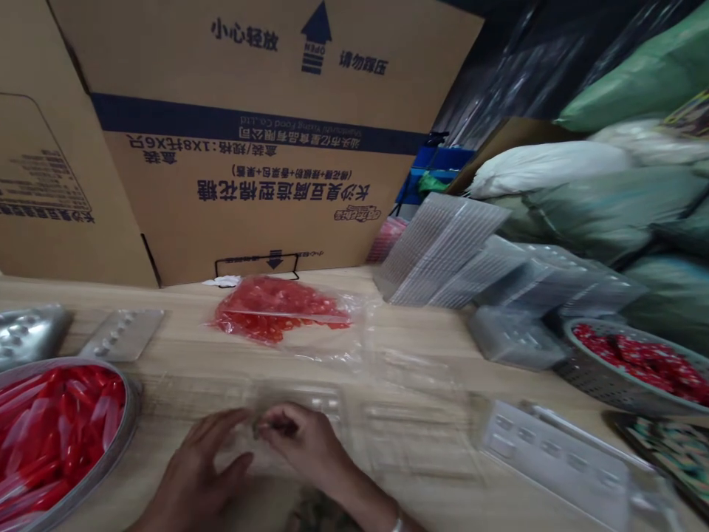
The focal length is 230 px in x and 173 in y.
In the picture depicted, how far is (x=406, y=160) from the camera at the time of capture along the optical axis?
0.611m

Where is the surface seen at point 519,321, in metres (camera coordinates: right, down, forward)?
(0.370, 0.178, 0.705)

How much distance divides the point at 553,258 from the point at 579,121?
95.1 centimetres

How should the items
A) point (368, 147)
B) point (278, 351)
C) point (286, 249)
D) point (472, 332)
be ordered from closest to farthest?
1. point (278, 351)
2. point (368, 147)
3. point (286, 249)
4. point (472, 332)

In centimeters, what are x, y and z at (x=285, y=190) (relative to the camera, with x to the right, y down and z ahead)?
(-15.1, -22.1, 49.7)

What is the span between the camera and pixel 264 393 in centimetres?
36.4

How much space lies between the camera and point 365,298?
2.104ft

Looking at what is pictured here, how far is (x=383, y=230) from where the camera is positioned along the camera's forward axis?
829mm

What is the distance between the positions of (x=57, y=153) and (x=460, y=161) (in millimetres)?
2103

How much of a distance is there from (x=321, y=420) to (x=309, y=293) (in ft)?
1.093

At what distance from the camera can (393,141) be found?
1.814 ft

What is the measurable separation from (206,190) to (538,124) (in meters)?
1.763

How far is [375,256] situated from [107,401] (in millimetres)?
812

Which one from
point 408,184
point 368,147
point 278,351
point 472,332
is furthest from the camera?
point 408,184

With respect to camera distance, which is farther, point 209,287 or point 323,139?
point 209,287

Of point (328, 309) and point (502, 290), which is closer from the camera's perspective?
point (328, 309)

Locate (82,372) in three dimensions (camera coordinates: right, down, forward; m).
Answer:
(-0.418, 0.226, 0.256)

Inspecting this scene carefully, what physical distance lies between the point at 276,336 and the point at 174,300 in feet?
0.909

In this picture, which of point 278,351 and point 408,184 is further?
point 408,184

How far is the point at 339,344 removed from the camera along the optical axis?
506mm

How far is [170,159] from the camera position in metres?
0.321

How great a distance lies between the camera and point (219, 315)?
0.438 meters

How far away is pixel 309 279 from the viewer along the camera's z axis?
2.291 ft
